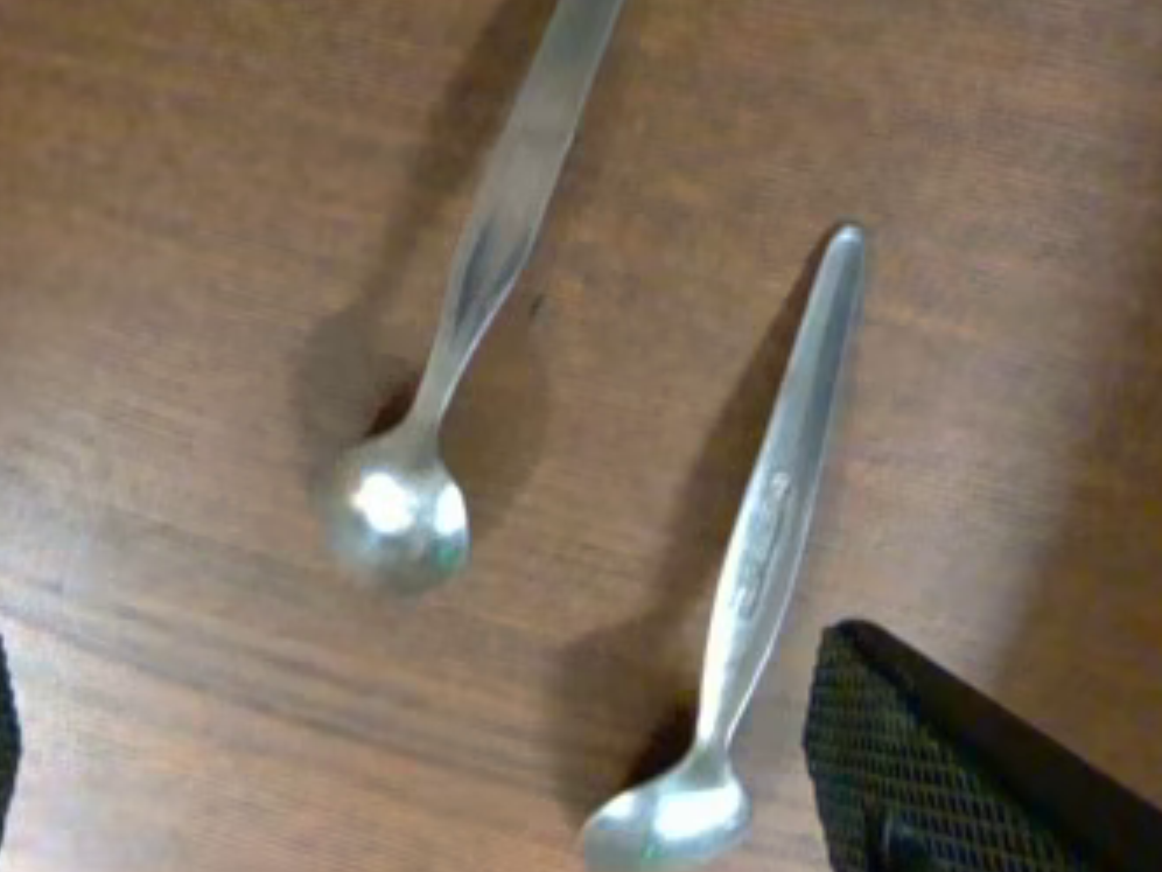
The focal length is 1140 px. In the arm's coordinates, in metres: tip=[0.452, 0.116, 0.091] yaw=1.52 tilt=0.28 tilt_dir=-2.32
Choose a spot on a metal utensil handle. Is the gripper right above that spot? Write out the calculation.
Metal utensil handle: pixel (498, 243)
Going straight down, the gripper lands at: (541, 331)
Error right in the picture ≈ -0.008 m
Error up in the picture ≈ 0.015 m
Picture right, in the arm's axes = (cos(yaw), sin(yaw)) = (cos(1.52), sin(1.52)) = (0.051, 0.999)
Picture up, in the arm's axes = (-sin(yaw), cos(yaw)) = (-0.999, 0.051)
Move = error right * picture right + error up * picture up = -0.008 * (0.051, 0.999) + 0.015 * (-0.999, 0.051) = (-0.015, -0.007) m
Goal = tip + move = (0.452, 0.116) + (-0.015, -0.007) = (0.437, 0.109) m
Distance to move = sqrt((-0.015)^2 + (-0.007)^2) = 0.017 m
Lined up (within 0.02 m)? 0.017 < 0.02, so yes
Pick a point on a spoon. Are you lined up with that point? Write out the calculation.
Spoon: pixel (670, 824)
Going straight down, the gripper lands at: (541, 331)
Error right in the picture ≈ 0.027 m
Error up in the picture ≈ -0.089 m
Picture right, in the arm's axes = (cos(yaw), sin(yaw)) = (cos(1.52), sin(1.52)) = (0.051, 0.999)
Picture up, in the arm's axes = (-sin(yaw), cos(yaw)) = (-0.999, 0.051)
Move = error right * picture right + error up * picture up = 0.027 * (0.051, 0.999) + (-0.089) * (-0.999, 0.051) = (0.090, 0.022) m
Goal = tip + move = (0.452, 0.116) + (0.090, 0.022) = (0.542, 0.138) m
Distance to move = sqrt(0.090^2 + 0.022^2) = 0.093 m
Lined up (within 0.02 m)? 0.093 >= 0.02, so no
